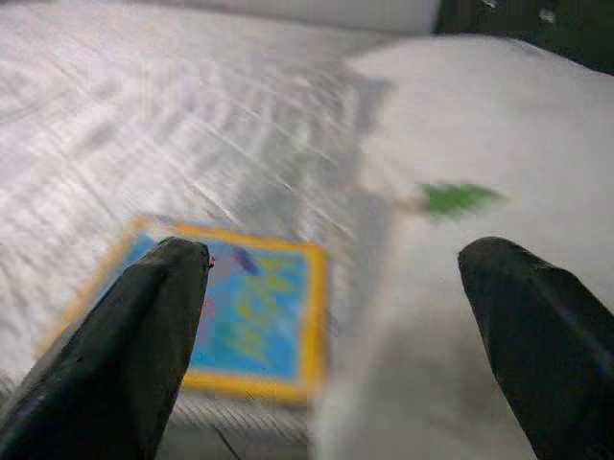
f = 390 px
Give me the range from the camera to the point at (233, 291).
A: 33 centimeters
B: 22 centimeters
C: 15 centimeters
A: 33 centimeters
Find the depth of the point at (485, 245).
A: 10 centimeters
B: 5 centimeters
A: 10 centimeters
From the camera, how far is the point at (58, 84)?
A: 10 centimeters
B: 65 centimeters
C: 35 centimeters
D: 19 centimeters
B: 65 centimeters
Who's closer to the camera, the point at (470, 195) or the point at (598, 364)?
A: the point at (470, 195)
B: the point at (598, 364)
B: the point at (598, 364)
